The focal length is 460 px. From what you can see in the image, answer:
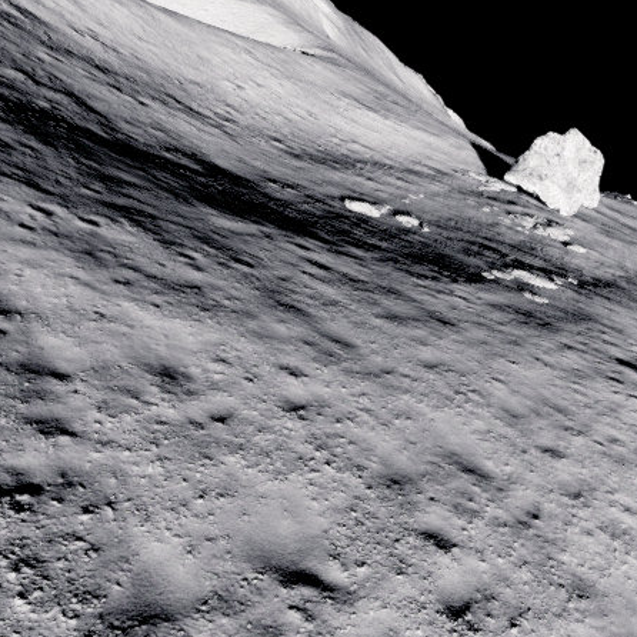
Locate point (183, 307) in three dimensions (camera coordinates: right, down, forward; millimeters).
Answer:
(-2752, -189, 9896)

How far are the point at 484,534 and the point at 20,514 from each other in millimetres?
6532

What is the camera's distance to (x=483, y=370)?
11.5m

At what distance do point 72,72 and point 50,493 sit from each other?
2670 cm

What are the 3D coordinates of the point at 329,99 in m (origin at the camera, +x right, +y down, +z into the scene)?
(1.37, -21.55, 47.02)

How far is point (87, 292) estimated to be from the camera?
930 centimetres

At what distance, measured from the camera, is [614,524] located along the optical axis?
818 cm

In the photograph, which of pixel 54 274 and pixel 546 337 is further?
pixel 546 337

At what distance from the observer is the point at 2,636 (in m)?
4.44

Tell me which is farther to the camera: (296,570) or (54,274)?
(54,274)

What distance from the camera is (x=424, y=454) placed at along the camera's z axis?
8.31 m

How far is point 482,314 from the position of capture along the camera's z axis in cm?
1462

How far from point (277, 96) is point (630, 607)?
142 ft

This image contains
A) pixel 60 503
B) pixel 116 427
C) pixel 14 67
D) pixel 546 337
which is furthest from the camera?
pixel 14 67

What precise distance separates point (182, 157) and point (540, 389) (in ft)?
55.8

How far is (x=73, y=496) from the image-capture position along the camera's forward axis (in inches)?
228

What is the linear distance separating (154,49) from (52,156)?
28.7 metres

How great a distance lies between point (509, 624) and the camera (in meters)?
5.97

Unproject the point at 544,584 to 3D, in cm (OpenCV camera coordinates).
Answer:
(361, 424, 668)

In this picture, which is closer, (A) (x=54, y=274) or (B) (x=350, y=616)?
(B) (x=350, y=616)

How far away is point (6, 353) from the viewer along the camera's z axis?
24.3ft

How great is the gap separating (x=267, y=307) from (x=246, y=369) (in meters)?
2.57

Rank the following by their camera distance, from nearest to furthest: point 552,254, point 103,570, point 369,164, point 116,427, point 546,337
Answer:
point 103,570, point 116,427, point 546,337, point 552,254, point 369,164
